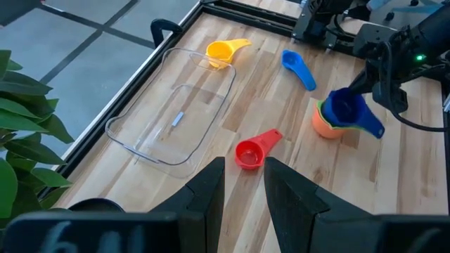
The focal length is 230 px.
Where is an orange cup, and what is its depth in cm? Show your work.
Location: (328, 132)
Edge pixels: (314, 111), (337, 138)
Apparent span = √((337 - 314)² + (138 - 111)²) = 35 px
Physical span ≈ 8.3 cm
Distance from the camera = focal length × physical span / apparent span = 230 × 8.3 / 35 = 54.5 cm
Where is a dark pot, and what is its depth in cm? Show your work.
Location: (97, 204)
Edge pixels: (74, 204), (119, 205)
Apparent span = √((119 - 74)² + (205 - 204)²) = 45 px
Physical span ≈ 6.9 cm
Distance from the camera = focal length × physical span / apparent span = 230 × 6.9 / 45 = 35.3 cm
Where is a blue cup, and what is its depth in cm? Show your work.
Location: (346, 111)
Edge pixels: (351, 127), (359, 94)
Apparent span = √((359 - 351)² + (127 - 94)²) = 34 px
Physical span ≈ 7.0 cm
Distance from the camera = focal length × physical span / apparent span = 230 × 7.0 / 34 = 47.4 cm
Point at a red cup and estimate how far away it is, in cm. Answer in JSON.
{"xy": [254, 148], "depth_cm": 48.9}
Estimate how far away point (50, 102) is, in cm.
16.4
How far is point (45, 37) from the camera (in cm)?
195.0
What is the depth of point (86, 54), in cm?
185.3
